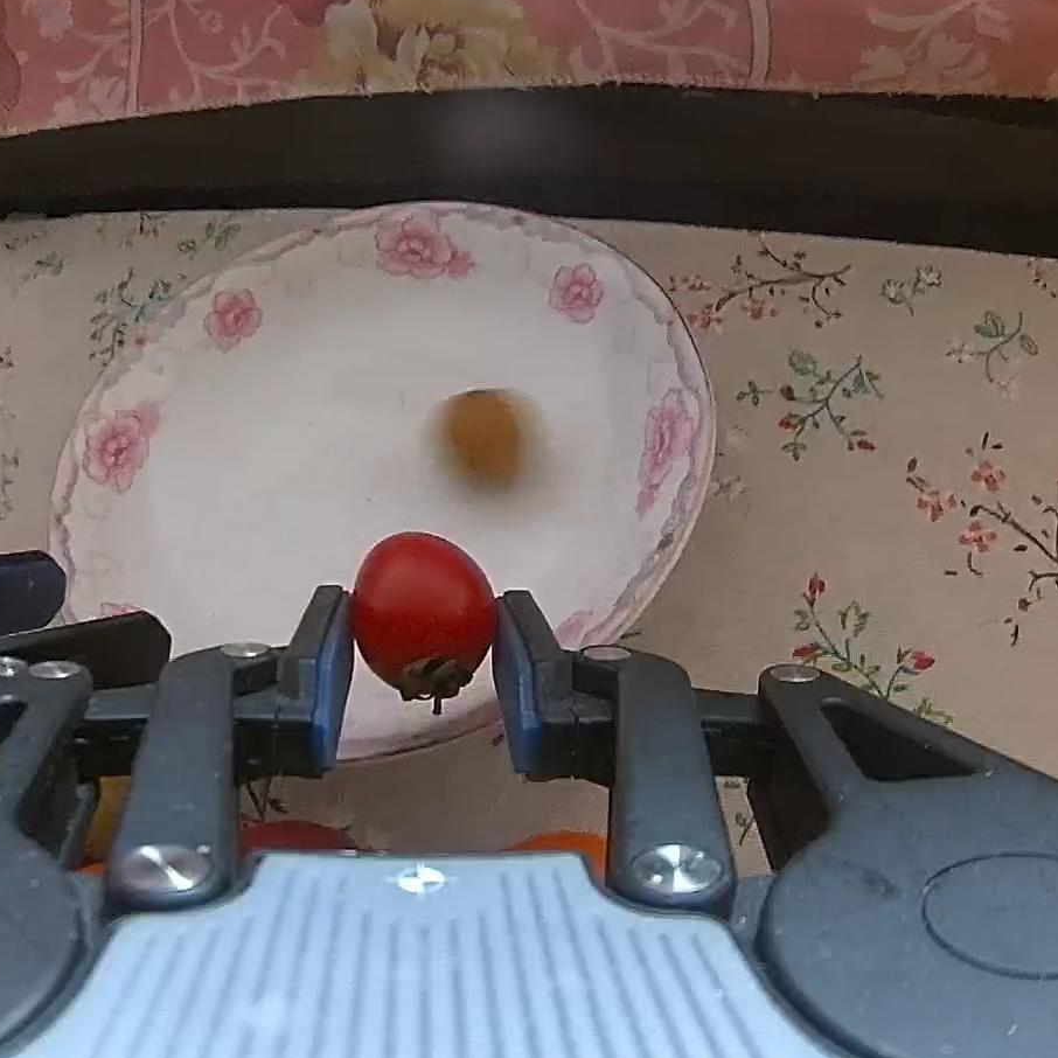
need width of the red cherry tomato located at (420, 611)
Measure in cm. 2.5 cm
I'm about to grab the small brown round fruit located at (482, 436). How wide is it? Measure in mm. 28 mm
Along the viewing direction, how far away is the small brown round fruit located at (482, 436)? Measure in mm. 248 mm
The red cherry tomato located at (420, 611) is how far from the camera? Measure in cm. 13.0 cm
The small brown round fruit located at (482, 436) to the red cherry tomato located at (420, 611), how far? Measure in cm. 12.1 cm
